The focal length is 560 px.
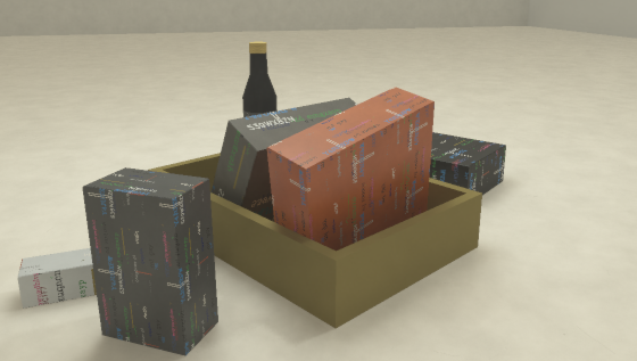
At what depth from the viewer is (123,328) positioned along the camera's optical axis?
0.545 metres

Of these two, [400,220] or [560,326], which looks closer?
[560,326]

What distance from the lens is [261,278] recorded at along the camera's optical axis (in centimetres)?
64.6

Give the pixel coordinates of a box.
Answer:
(152, 257)

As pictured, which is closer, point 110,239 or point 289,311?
point 110,239

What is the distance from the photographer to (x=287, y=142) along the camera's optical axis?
578 millimetres

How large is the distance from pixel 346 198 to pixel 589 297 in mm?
289

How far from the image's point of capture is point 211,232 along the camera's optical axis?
0.541 metres

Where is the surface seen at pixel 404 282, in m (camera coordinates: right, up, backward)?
(0.097, -0.114, -0.630)

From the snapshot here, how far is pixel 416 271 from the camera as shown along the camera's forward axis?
642 mm

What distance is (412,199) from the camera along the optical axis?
695mm

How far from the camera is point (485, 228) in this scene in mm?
785

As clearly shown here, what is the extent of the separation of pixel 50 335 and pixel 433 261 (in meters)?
0.413

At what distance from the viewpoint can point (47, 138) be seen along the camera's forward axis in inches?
49.24

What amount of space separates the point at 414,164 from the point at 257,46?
16.01 inches

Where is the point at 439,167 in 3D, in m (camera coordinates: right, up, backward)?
(0.190, 0.020, -0.868)

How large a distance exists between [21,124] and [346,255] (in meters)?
1.127
